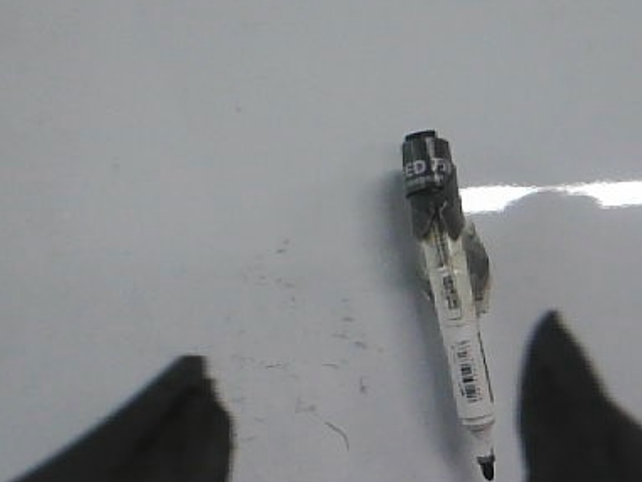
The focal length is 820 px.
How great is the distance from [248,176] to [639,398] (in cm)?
18.7

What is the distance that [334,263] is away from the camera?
1.136 ft

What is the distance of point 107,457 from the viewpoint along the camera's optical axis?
9.2cm

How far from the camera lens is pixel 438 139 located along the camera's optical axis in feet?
1.038

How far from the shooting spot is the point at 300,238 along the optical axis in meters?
0.348

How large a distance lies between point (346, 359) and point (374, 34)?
0.137 meters

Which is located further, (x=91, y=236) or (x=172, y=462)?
(x=91, y=236)

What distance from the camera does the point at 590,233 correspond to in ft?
1.106

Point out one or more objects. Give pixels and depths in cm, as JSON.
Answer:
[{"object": "whiteboard", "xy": [91, 61], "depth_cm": 35.7}, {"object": "marker", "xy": [452, 300], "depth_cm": 31.7}]

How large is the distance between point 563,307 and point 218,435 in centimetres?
24.9

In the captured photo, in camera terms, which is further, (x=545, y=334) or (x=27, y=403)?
(x=27, y=403)

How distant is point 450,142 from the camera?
1.125ft

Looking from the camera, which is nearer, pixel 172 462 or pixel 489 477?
pixel 172 462

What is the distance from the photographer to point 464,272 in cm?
31.7

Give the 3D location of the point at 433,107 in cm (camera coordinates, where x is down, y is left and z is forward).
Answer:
(-5.6, -4.7, 34.4)

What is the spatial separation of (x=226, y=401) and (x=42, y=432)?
78 millimetres

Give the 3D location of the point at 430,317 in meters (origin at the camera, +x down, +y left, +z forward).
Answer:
(0.032, -0.046, 0.343)

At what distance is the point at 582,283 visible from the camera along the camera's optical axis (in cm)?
33.7
